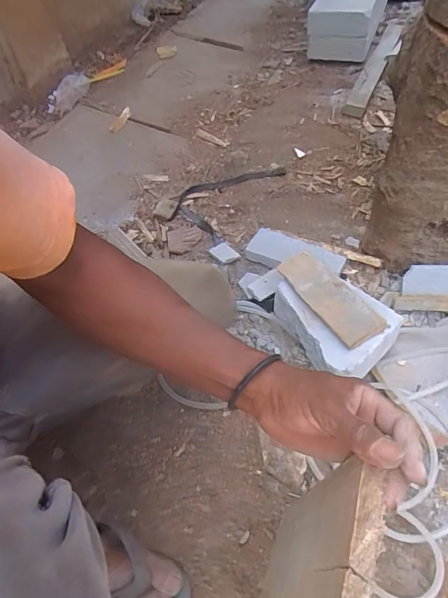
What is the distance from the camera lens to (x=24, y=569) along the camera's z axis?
0.17 m

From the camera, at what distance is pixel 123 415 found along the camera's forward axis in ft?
2.18

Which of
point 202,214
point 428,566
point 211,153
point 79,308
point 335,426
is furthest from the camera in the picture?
point 211,153

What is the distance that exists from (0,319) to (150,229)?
0.53 meters

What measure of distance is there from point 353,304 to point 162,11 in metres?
1.45

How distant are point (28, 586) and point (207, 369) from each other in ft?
0.65

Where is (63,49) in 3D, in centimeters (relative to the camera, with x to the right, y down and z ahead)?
(-51.8, -80.6, 121.0)

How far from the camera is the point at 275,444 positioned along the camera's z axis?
0.60m

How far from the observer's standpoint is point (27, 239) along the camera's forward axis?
29.5 centimetres

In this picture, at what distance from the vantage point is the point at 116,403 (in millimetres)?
676

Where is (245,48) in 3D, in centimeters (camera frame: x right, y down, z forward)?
(8.0, -91.8, 136.0)

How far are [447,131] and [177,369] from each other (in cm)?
49.0

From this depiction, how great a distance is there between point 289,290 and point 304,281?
0.03 metres

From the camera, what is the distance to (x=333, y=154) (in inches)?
39.03

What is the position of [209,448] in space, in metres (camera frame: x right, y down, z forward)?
(-0.022, 0.232, 0.618)

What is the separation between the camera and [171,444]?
0.63m

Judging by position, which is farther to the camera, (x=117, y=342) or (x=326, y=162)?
(x=326, y=162)

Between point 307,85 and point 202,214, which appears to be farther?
point 307,85

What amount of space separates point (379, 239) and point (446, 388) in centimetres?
28.7

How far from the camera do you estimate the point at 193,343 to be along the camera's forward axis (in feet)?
1.16

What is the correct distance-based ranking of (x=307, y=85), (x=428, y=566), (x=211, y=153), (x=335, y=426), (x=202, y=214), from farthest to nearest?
(x=307, y=85) → (x=211, y=153) → (x=202, y=214) → (x=428, y=566) → (x=335, y=426)

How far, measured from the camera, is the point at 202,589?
1.708 ft
